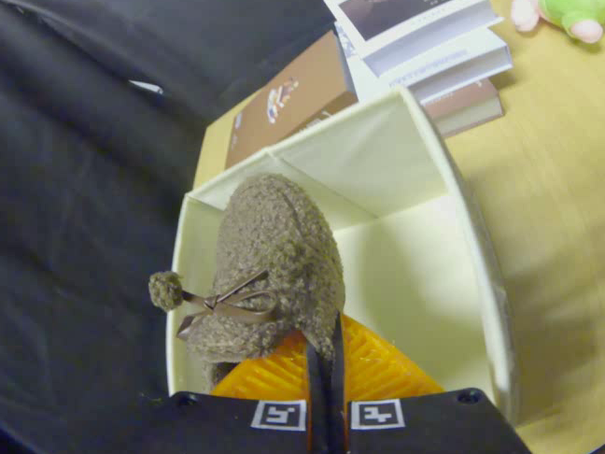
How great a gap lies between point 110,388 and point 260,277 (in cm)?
61.0

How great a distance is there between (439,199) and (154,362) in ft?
2.105

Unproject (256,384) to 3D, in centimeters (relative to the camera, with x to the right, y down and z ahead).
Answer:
(-1.7, 6.2, 9.2)

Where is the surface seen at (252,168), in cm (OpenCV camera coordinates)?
(-3.5, -4.6, 20.7)

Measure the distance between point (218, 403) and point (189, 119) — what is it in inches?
37.25

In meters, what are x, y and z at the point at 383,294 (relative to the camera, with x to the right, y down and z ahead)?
(0.076, 0.075, 0.280)

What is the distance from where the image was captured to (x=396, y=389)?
0.084 m

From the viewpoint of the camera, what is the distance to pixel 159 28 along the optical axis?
0.569 metres

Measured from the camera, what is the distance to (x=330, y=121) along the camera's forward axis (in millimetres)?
163

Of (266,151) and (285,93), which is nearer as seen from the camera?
(266,151)

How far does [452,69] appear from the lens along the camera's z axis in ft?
0.750

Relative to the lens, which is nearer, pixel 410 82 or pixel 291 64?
pixel 410 82

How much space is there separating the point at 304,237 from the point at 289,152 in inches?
3.14

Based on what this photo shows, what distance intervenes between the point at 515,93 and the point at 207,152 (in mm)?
646

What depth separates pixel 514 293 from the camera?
21.5 cm

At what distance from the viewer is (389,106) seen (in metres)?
0.146

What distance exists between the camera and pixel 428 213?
0.269 meters

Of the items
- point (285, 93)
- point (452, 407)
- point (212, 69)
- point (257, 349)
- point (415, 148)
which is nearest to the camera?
point (452, 407)

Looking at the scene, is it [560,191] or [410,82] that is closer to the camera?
[560,191]

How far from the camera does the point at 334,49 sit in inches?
13.66

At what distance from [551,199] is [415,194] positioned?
13.2 centimetres

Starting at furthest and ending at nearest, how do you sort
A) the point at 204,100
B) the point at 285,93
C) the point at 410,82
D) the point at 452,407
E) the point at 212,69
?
the point at 204,100 → the point at 212,69 → the point at 285,93 → the point at 410,82 → the point at 452,407

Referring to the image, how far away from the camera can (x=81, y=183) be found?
0.551 m
